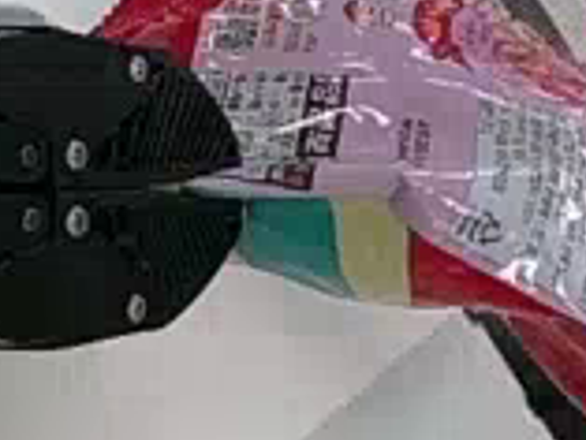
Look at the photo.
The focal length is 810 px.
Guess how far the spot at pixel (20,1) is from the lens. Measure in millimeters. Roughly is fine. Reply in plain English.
Roughly 404 millimeters.
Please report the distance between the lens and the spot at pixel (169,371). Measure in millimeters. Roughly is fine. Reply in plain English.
Roughly 362 millimeters from the viewpoint.
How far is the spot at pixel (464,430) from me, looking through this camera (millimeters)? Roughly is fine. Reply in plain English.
Roughly 510 millimeters from the viewpoint.
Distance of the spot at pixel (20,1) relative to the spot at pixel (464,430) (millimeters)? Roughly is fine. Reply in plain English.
Around 344 millimeters.
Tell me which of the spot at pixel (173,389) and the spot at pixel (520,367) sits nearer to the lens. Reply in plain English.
The nearer one is the spot at pixel (173,389).
